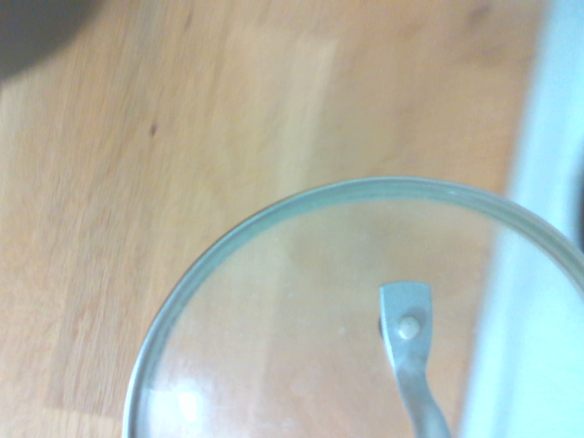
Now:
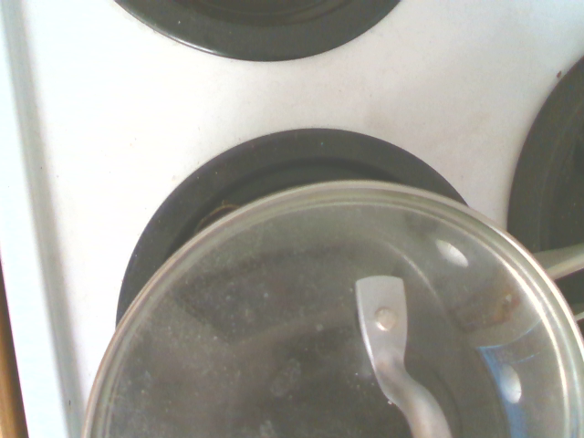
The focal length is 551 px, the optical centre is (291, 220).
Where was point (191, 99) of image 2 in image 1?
out of view
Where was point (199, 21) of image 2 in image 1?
out of view
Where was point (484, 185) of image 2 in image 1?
out of view
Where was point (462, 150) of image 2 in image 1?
out of view
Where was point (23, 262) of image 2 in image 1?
out of view
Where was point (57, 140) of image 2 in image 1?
[526, 423]
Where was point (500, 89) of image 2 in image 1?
out of view
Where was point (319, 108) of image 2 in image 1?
out of view
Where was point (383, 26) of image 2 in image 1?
out of view
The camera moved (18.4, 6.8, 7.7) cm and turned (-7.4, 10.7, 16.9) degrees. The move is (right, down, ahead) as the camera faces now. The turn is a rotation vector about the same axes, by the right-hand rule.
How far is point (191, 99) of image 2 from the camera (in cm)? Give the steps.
Match in image 1: out of view, so can't triangulate
Estimated depth ≈ 24.5 cm
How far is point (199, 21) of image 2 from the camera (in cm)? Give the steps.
Match in image 1: out of view, so can't triangulate
Estimated depth ≈ 23.8 cm
